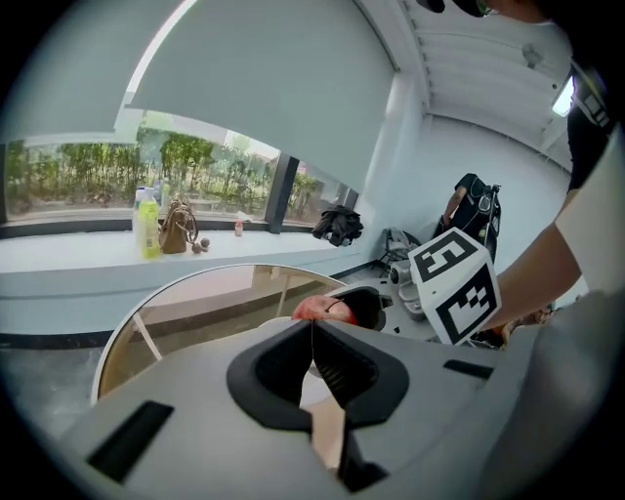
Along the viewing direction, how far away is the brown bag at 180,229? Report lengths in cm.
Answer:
Somewhere near 42.4 cm.
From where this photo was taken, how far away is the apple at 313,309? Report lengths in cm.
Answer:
That's 16.4 cm.
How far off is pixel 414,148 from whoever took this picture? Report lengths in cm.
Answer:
Roughly 181.8 cm from the viewpoint.
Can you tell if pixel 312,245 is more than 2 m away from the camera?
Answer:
Nope
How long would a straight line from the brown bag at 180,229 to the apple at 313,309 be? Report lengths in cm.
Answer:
It comes to 56.6 cm.
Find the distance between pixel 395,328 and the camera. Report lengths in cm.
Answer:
I'd estimate 12.6 cm.
